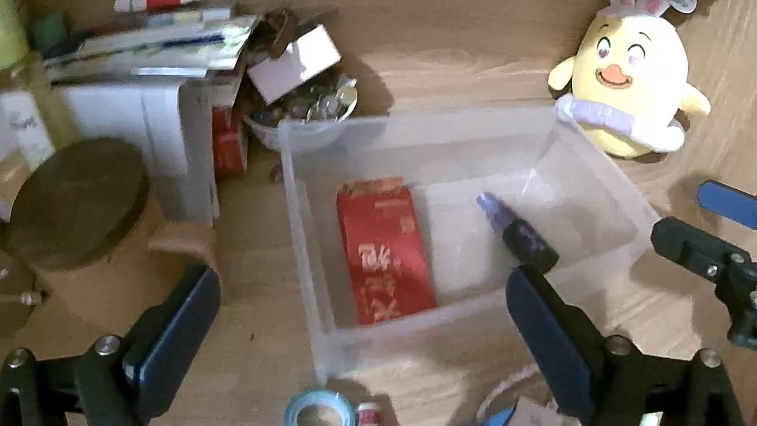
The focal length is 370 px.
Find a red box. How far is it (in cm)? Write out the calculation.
Pixel: (392, 285)
Edges: (346, 257), (422, 241)
Size in pixels = sqrt((422 - 346)^2 + (257 - 241)^2) = 78 px
Real size ≈ 5.5 cm
Depth = focal length * real size / size in pixels = 370 * 5.5 / 78 = 26.1 cm
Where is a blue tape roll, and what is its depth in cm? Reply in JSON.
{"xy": [328, 399], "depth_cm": 17.5}
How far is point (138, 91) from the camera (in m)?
0.183
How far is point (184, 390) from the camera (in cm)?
17.9
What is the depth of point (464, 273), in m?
0.263
